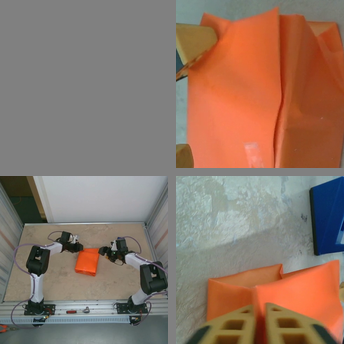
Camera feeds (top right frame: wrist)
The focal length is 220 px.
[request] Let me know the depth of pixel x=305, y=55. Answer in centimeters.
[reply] 13.3cm
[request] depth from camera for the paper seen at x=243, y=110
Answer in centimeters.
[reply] 15.2cm
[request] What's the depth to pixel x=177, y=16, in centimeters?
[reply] 47.3cm
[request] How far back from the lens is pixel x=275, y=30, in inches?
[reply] 5.2in
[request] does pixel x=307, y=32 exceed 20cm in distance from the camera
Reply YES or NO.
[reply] NO
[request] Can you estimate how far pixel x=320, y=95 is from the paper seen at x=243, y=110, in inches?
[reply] 2.1in
